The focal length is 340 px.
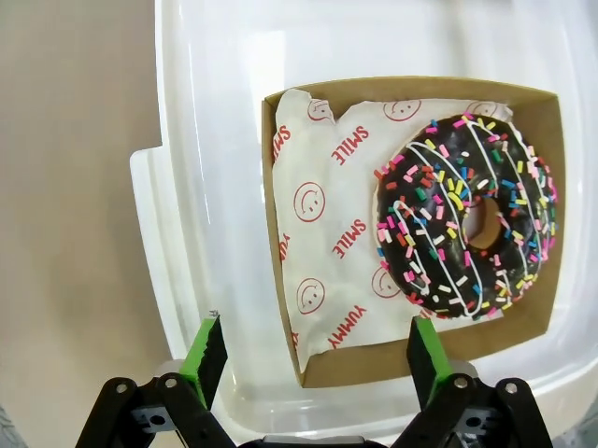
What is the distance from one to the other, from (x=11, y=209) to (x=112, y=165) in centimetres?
8.9

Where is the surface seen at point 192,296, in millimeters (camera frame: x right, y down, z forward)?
(-52, 30, 151)

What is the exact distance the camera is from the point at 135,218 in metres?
0.17

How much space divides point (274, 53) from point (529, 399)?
0.17 m

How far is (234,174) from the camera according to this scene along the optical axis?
0.16 m

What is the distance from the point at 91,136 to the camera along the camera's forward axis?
0.504 ft

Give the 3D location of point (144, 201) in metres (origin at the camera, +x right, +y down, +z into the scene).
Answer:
(-0.069, -0.013, 0.137)

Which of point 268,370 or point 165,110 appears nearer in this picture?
point 165,110

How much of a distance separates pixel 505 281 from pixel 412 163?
0.225 feet

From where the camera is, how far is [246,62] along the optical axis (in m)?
0.15

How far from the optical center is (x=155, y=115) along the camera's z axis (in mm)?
154

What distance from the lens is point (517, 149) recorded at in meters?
0.12

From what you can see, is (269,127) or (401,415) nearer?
(269,127)

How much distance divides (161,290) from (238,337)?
0.172ft

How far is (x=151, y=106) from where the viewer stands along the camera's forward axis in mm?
152

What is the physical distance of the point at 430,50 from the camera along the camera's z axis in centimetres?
14.7

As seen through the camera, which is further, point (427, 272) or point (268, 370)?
point (268, 370)
